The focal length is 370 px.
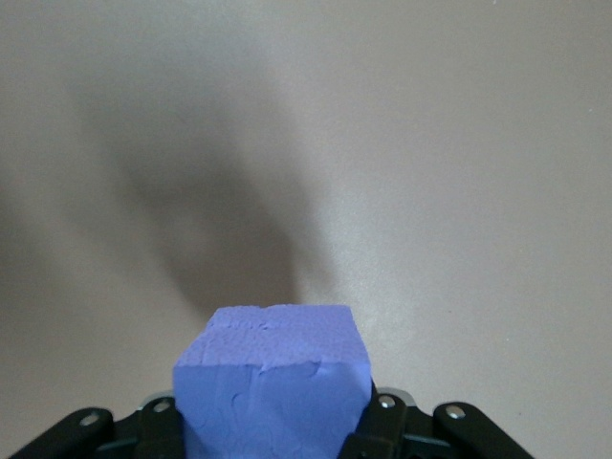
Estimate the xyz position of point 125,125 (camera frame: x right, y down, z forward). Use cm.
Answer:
(-11.3, -6.5, 22.7)

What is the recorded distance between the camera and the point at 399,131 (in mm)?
238

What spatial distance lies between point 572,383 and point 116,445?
288 mm

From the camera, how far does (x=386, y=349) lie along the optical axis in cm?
24.7

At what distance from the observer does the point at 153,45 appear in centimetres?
22.5

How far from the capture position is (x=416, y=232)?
0.797ft

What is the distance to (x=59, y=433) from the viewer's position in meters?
0.10

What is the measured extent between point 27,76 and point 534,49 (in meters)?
0.32

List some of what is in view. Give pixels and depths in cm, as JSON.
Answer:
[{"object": "purple block", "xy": [273, 378], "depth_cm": 10.9}]

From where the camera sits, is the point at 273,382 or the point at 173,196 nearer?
the point at 273,382

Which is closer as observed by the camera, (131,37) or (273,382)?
(273,382)

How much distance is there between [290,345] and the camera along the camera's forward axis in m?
0.12

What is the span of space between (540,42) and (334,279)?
205 mm

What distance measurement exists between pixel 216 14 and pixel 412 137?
144 millimetres

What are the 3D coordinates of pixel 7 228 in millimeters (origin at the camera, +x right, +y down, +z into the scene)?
(-186, -2, 226)

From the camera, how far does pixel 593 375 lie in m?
0.26

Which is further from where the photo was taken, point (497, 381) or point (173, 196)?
point (497, 381)

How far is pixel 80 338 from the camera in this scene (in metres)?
0.23
